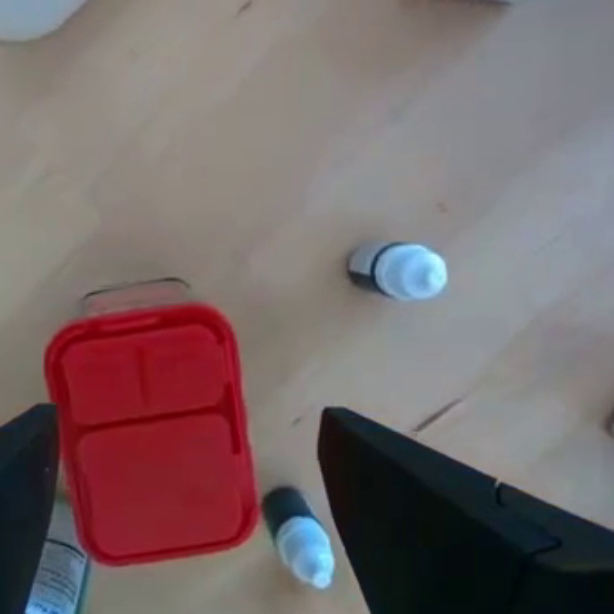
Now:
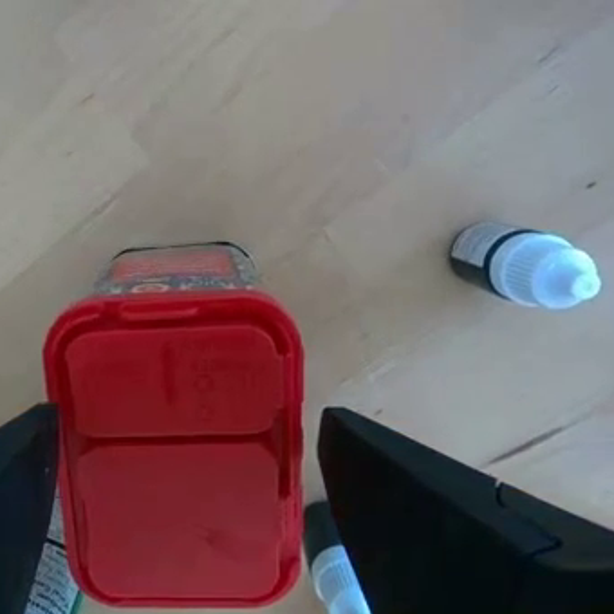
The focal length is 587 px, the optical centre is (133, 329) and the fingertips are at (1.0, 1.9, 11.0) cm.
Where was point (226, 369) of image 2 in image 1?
[184, 360]
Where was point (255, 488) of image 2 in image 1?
[214, 449]
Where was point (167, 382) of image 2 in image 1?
[141, 374]
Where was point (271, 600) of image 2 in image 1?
[239, 541]
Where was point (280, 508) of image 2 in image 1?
[234, 462]
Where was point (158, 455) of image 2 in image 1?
[138, 434]
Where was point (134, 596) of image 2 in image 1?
[131, 553]
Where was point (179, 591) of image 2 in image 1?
[167, 541]
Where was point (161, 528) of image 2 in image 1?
[147, 491]
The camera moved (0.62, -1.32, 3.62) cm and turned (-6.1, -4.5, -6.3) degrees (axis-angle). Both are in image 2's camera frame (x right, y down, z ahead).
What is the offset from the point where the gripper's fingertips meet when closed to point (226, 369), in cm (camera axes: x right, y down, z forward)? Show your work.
Match in image 1: (184, 360)
Lens distortion: small
With the camera's turn undone = (184, 360) rotated by (6.1, 4.5, 6.3) degrees = (230, 306)
Shift in y = 306 − 369 = -63 px
Pixels from centre = 306 − 329 = -23 px
Depth = (focal length × move down − pixels from centre × move ahead) / shift = (587 × (-1.32) − (-23) × 3.62) / (-63) = (-774.84 − (-83.26)) / (-63) = -691.58 / (-63) = 11.0 cm
Right of the camera = (x − centre x) × depth / focal length = (226 − 133) × 11.0 / 587 = 1.7 cm
Down from the camera = (y − centre y) × depth / focal length = (369 − 329) × 11.0 / 587 = 0.7 cm
Offset = (right, down, depth) − fingertips = (1.7, 0.7, 11.0) − (1.0, 1.9, 11.0) = (0.7, -1.2, 0.0) cm
Would the fingertips close on that exact spot? maybe
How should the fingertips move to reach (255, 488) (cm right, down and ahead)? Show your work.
Match in image 1: (214, 449)
Lens distortion: small
With the camera's turn undone = (214, 449) rotated by (6.1, 4.5, 6.3) degrees = (249, 397)
Shift in y = 397 − 488 = -91 px
Pixels from centre = 397 − 329 = 68 px
Depth = (focal length × move down − pixels from centre × move ahead) / shift = (587 × (-1.32) − 68 × 3.62) / (-91) = (-774.84 − 246.16) / (-91) = -1021 / (-91) = 11.2 cm
Right of the camera = (x − centre x) × depth / focal length = (255 − 133) × 11.2 / 587 = 2.3 cm
Down from the camera = (y − centre y) × depth / focal length = (488 − 329) × 11.2 / 587 = 3.0 cm
Offset = (right, down, depth) − fingertips = (2.3, 3.0, 11.2) − (1.0, 1.9, 11.0) = (1.3, 1.1, 0.2) cm
Would the fingertips close on that exact spot? maybe
